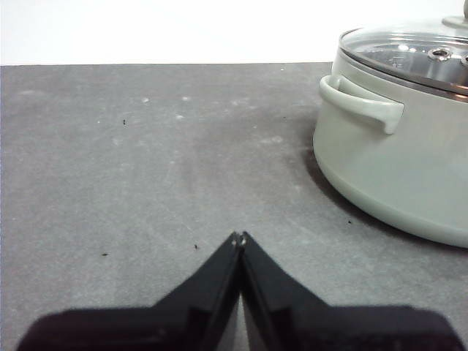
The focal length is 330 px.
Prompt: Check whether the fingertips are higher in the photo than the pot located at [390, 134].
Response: no

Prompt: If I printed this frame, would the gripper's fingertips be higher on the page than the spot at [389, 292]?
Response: yes

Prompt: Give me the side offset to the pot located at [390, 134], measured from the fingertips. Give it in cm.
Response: 11.5 cm to the right

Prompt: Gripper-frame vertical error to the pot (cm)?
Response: 1.2 cm up

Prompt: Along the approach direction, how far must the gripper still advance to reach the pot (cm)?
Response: 13.4 cm

